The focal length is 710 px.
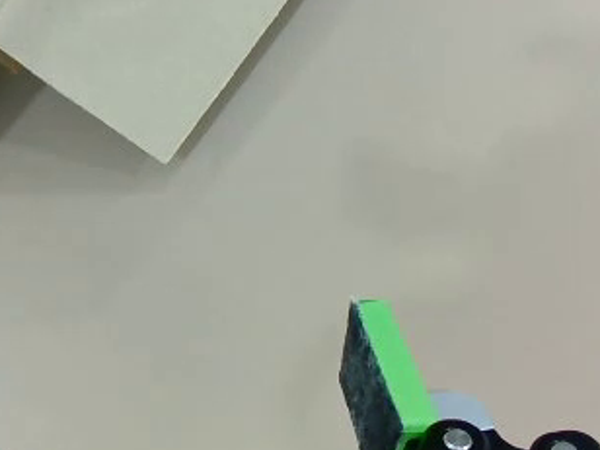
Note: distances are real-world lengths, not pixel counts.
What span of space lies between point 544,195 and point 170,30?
0.814 feet

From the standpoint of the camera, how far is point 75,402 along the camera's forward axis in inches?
15.83

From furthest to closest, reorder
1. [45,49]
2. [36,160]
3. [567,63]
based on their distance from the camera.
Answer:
[567,63] > [36,160] > [45,49]

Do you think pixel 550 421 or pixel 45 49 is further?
pixel 550 421

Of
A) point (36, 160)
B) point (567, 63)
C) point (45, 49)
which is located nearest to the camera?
point (45, 49)

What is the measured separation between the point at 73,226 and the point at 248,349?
126mm

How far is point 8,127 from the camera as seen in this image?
0.39m

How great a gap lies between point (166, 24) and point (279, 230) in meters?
0.14

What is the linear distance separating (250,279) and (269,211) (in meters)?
0.04

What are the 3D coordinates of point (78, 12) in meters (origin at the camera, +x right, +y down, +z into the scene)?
(-0.104, -0.100, 0.310)

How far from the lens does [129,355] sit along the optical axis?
0.40 metres

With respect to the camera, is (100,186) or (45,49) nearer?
(45,49)

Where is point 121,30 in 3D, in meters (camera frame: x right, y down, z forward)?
(-0.086, -0.095, 0.326)

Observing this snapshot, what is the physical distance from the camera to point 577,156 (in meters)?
0.43

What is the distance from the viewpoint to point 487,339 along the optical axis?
1.393ft

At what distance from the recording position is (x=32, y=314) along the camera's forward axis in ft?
1.30

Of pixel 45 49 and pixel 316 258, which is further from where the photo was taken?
pixel 316 258

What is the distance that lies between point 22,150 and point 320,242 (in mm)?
185

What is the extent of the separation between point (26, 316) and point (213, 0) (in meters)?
0.21

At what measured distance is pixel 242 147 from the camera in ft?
1.33

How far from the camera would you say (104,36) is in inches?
12.69

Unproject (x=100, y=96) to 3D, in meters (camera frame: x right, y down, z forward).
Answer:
(-0.098, -0.063, 0.332)

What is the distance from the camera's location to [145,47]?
0.34 metres
